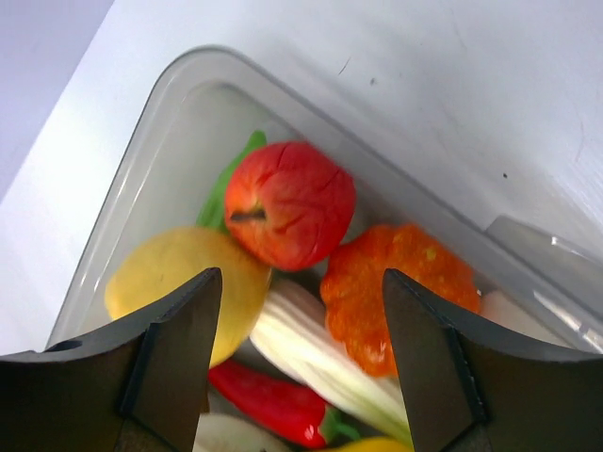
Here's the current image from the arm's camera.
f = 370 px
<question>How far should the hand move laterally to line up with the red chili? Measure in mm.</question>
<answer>left: 10</answer>
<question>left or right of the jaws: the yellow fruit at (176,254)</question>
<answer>left</answer>
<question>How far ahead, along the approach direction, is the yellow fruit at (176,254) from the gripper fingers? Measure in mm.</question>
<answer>21</answer>
